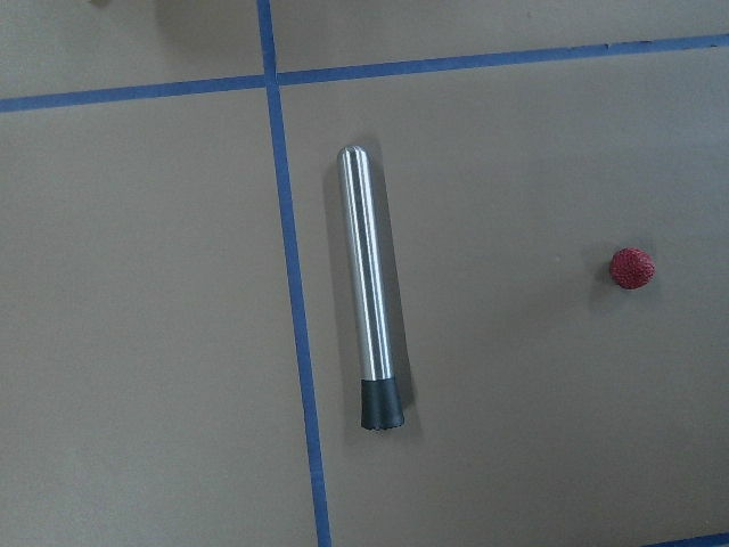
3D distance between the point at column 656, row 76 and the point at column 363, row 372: 33 centimetres
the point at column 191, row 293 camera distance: 40 centimetres
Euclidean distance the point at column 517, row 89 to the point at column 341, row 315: 22 centimetres
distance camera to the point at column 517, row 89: 42 centimetres
